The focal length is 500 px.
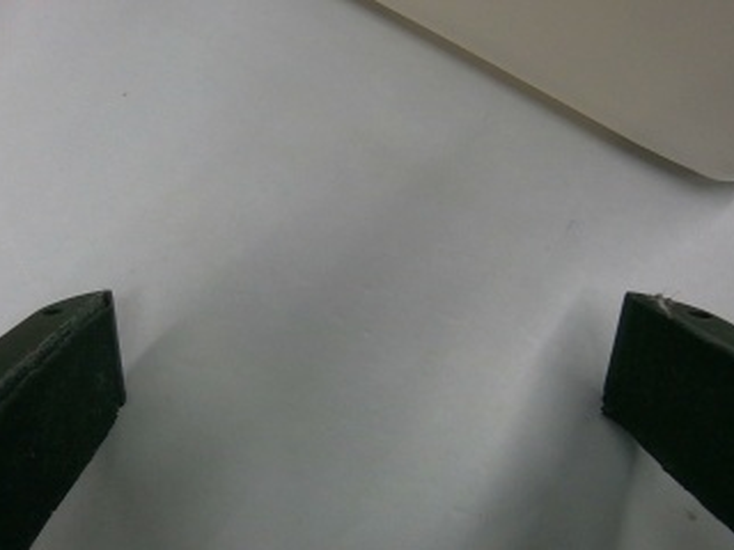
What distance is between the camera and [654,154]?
131 mm

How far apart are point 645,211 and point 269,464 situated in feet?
0.335

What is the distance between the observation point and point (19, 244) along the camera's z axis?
103 mm

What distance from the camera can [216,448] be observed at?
9.0cm

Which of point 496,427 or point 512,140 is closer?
point 496,427

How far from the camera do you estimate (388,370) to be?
100 mm

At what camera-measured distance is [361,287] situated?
107 millimetres

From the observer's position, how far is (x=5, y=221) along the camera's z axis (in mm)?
105

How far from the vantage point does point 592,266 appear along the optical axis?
0.378 feet

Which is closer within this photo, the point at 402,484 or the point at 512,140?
the point at 402,484

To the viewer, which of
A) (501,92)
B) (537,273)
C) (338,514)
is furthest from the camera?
(501,92)

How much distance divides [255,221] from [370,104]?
0.045m

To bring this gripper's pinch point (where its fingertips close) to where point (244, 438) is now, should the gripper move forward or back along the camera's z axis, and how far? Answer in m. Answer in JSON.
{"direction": "back", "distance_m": 0.021}

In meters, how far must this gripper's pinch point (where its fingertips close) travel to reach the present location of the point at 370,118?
0.049

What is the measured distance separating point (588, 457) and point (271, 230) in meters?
0.078

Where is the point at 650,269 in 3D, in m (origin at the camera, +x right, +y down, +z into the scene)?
(0.062, -0.001, 0.116)

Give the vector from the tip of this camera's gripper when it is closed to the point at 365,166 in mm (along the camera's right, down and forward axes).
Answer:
(0, -33, 8)

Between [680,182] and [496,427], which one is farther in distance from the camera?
[680,182]

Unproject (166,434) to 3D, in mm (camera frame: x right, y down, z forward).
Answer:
(-38, 30, 90)

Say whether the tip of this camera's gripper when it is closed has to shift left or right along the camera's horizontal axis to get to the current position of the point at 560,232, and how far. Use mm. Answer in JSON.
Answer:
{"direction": "right", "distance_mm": 45}

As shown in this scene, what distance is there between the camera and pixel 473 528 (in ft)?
0.294

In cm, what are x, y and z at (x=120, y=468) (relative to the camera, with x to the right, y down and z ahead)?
(-4.5, 3.6, 8.7)

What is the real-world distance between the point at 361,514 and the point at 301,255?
53mm

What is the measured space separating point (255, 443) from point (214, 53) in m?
0.104

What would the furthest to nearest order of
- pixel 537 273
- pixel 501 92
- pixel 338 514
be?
pixel 501 92, pixel 537 273, pixel 338 514

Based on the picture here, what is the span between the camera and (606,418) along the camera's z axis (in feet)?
0.330
